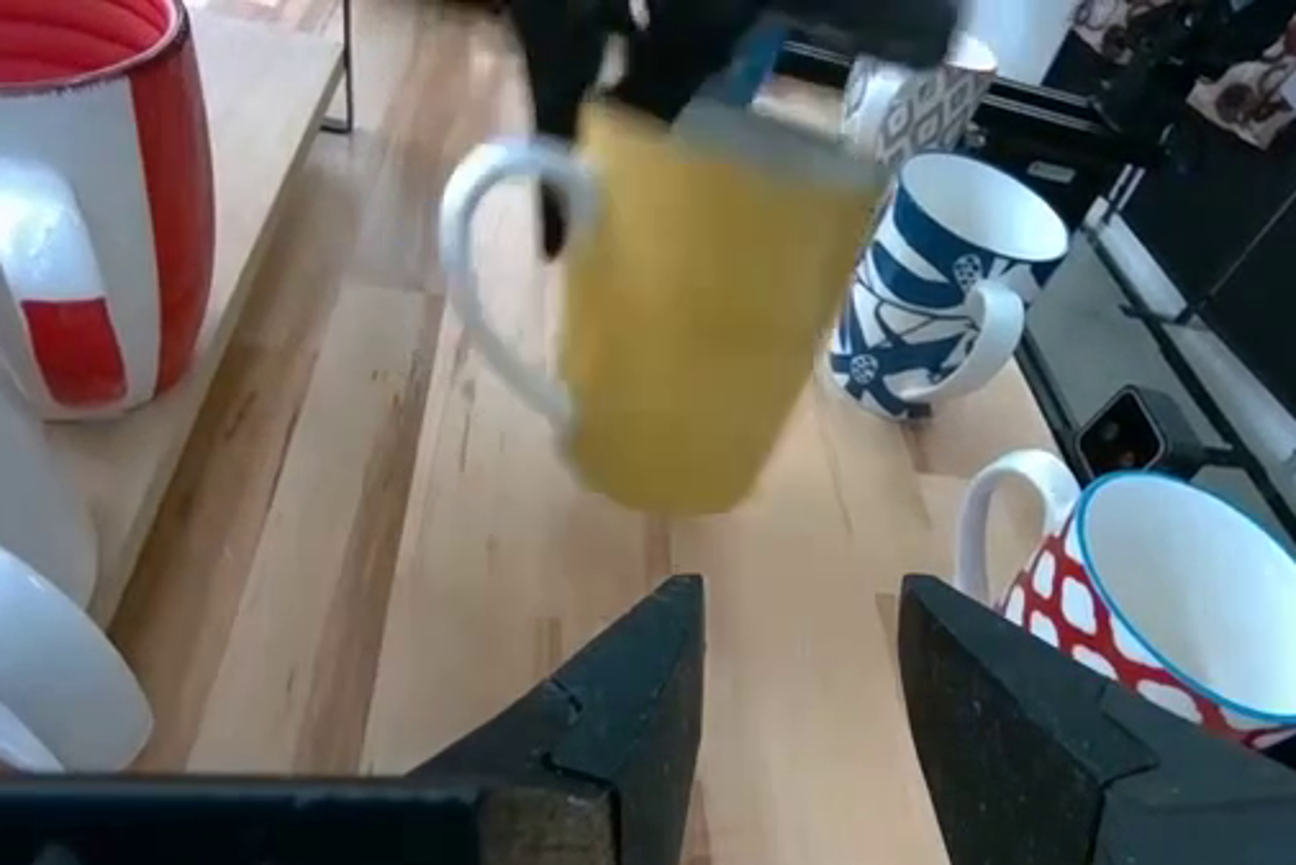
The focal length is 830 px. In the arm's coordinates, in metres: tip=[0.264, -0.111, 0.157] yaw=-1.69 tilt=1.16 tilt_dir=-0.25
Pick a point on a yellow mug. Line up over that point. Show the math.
Yellow mug: at (678, 283)
Where the gripper would land: below the picture
Offset right in the picture ~ -0.016 m
Offset up in the picture ~ 0.132 m
Picture right, in the arm's axes = (cos(yaw), sin(yaw)) = (cos(-1.69), sin(-1.69)) = (-0.119, -0.993)
Picture up, in the arm's axes = (-sin(yaw), cos(yaw)) = (0.993, -0.119)
Move = offset right * picture right + offset up * picture up = -0.016 * (-0.119, -0.993) + 0.132 * (0.993, -0.119) = (0.133, 0.000) m
Target = tip + move = (0.264, -0.111) + (0.133, 0.000) = (0.397, -0.111) m
Distance to move = sqrt(0.133**2 + 0.000**2) = 0.133 m
Lined up before moving (within 0.02 m)? 0.133 >= 0.02, so no
